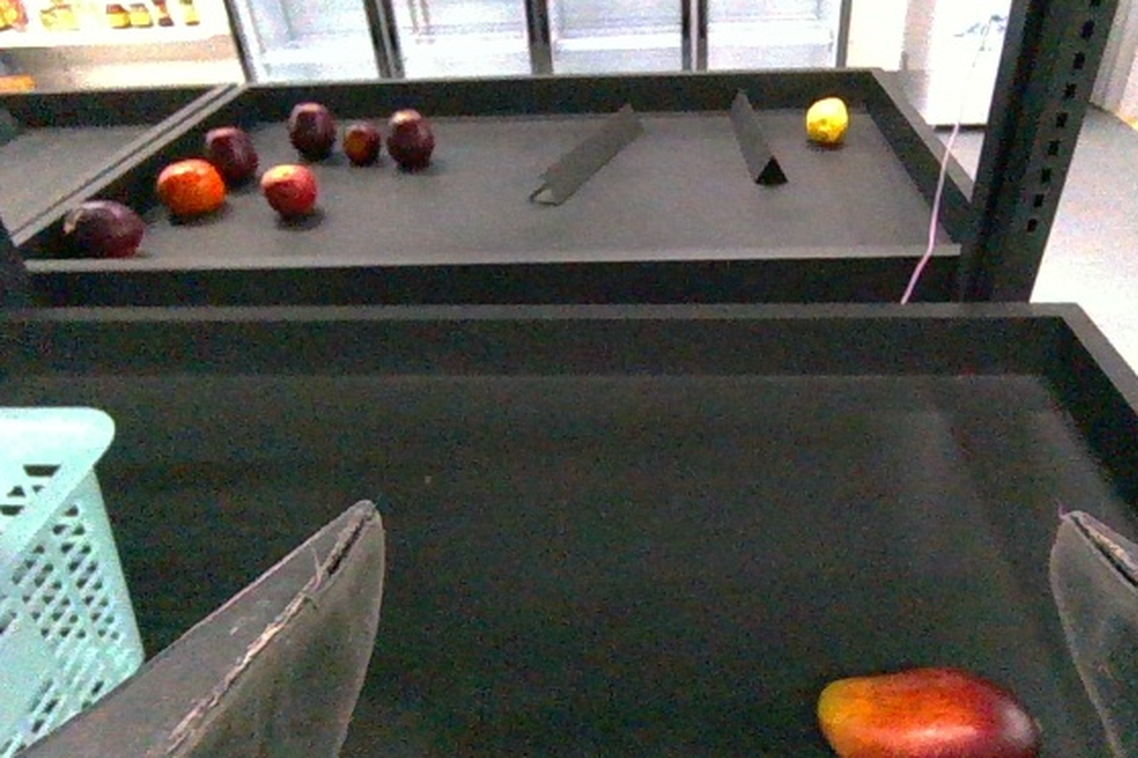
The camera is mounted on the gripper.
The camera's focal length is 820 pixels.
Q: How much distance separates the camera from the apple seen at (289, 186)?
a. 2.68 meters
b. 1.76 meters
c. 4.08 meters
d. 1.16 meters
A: d. 1.16 meters
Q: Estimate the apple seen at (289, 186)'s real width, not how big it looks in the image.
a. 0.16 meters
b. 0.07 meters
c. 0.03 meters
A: b. 0.07 meters
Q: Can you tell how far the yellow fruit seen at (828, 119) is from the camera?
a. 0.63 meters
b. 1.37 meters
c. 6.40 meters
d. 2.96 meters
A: b. 1.37 meters
